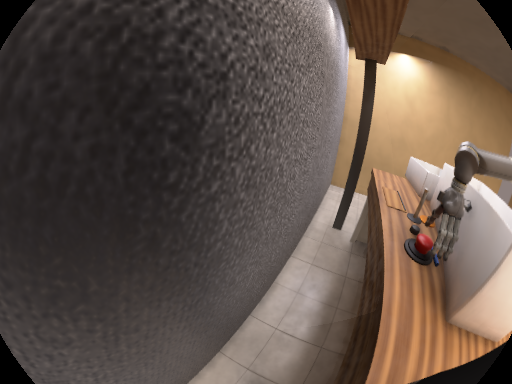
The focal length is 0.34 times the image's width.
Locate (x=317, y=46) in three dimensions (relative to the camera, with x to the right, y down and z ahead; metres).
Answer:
(0.286, -0.677, 0.589)

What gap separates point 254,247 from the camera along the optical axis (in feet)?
1.955

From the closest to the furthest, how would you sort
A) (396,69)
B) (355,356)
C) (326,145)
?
(355,356)
(326,145)
(396,69)

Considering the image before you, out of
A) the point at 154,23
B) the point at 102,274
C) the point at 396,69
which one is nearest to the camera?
the point at 154,23

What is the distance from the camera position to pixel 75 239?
12.2 cm

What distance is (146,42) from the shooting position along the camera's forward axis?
4.95 inches

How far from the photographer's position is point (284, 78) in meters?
0.429

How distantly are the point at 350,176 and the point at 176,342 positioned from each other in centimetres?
159.9

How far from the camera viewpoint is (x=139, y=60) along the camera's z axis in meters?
0.132

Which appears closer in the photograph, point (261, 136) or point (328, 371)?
point (261, 136)

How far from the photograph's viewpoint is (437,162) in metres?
1.521

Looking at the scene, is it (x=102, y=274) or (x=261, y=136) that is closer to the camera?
(x=102, y=274)

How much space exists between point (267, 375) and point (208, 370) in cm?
30.1

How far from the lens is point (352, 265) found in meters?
1.225

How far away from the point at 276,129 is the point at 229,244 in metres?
0.341

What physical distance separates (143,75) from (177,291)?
383mm

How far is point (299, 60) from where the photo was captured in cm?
47.5

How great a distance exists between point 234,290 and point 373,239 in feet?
2.003

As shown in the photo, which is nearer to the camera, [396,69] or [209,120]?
[209,120]

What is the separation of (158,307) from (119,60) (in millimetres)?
407

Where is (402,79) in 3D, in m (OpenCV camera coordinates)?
(1.953, -1.500, 1.422)

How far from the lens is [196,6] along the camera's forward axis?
14.4cm

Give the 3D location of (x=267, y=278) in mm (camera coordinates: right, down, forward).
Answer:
(65, 491, 917)
